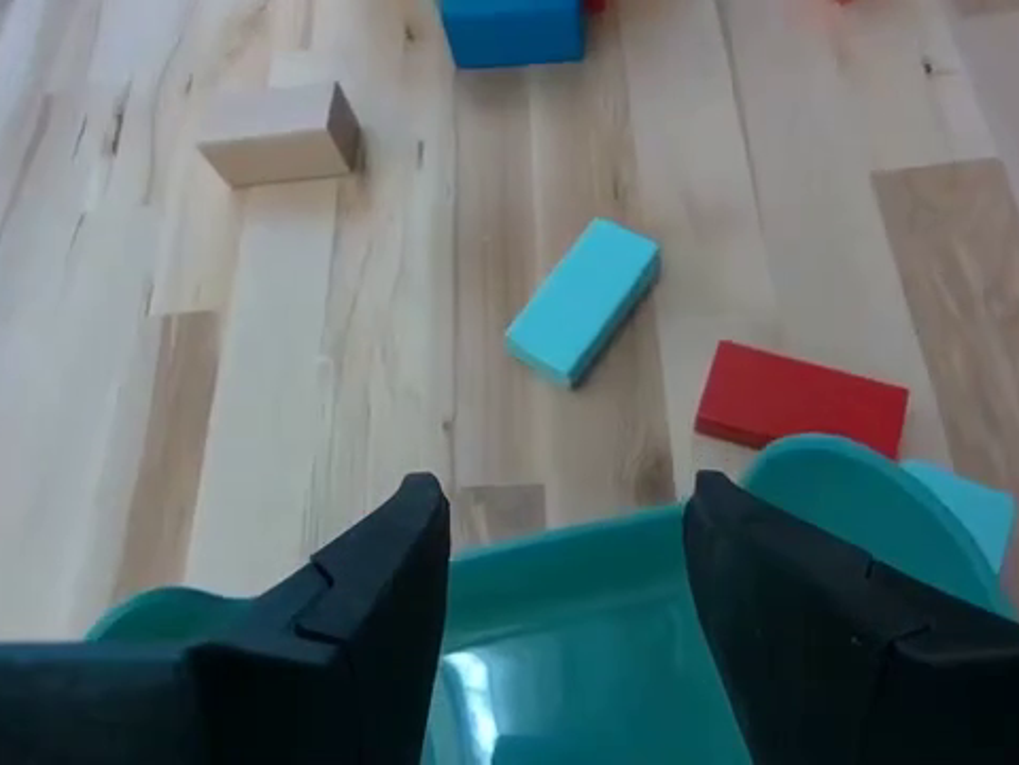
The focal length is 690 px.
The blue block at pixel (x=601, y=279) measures 3.1 cm across.
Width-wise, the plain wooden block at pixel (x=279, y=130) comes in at 3.8 cm.
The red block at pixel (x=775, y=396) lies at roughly 22.0 cm from the camera.
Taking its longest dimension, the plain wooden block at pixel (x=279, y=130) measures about 6.7 cm.
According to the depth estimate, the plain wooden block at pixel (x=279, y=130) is 28.5 cm from the camera.
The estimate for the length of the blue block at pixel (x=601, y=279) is 6.2 cm.
